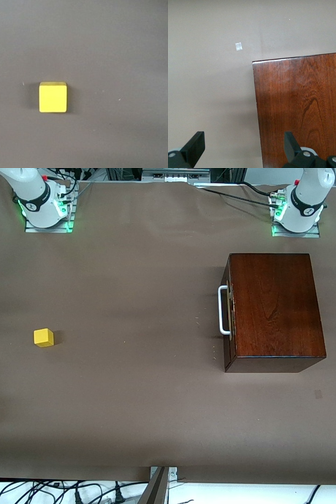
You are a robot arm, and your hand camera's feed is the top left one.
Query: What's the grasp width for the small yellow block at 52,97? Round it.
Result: About 5 centimeters across.
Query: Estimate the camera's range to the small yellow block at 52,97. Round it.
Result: The small yellow block at 52,97 sits about 51 centimeters away.
